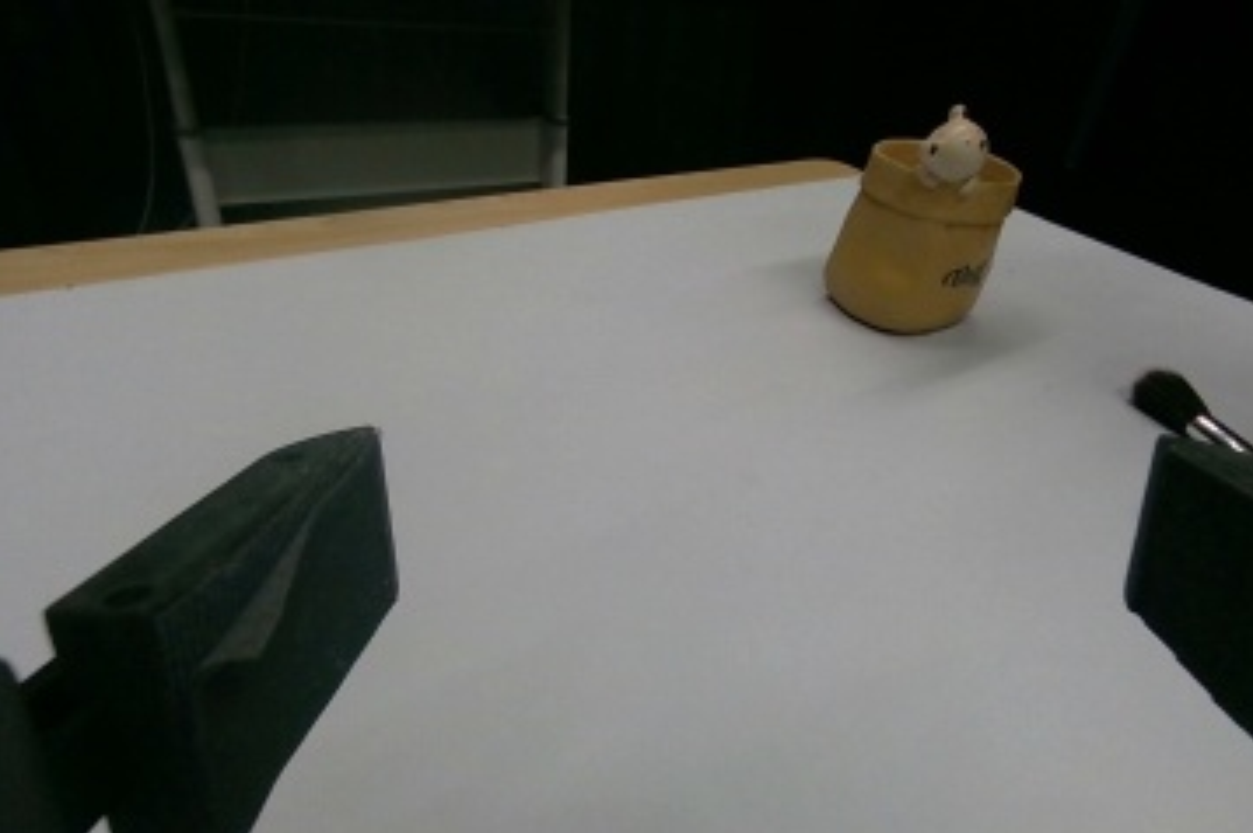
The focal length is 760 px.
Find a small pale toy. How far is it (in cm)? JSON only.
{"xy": [953, 148], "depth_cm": 32.2}
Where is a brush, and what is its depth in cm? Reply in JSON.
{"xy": [1163, 393], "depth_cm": 33.8}
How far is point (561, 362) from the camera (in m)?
0.32
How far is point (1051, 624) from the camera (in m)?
0.23
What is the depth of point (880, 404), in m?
0.33
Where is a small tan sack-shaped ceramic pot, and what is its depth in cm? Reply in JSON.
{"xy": [922, 225], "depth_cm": 34.9}
